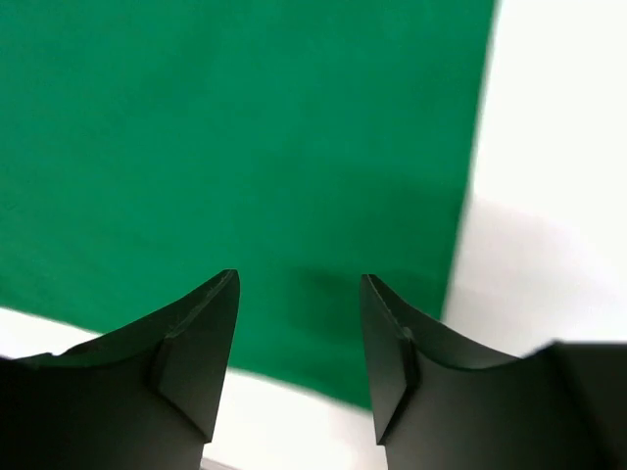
When you look at this picture and think about how far things are from the camera, which would you say is nearer, the spot at pixel (225,183) or the spot at pixel (484,358)?

The spot at pixel (484,358)

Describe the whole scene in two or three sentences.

Two dark gripper fingers reach in from the bottom of the view, with a gap between them. Beyond them is a large, flat, slightly blurry green item, possibly fabric, lying on a plain white surface.

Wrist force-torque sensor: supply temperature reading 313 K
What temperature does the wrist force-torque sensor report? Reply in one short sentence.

The sensor reports a temperature of 313 K.

Find the real distance, not the image one, between the spot at (246,148) and the spot at pixel (225,183). A rough figure will do. Say it as you would aloud.

Two centimetres

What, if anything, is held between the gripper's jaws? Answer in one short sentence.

The gripper doesn't appear to be holding anything.

Quick one: the spot at pixel (363,401) or the spot at (246,148), which is farther out from the camera?

The spot at pixel (363,401)

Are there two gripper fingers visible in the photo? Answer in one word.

Yes

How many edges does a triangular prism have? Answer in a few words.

Nine edges

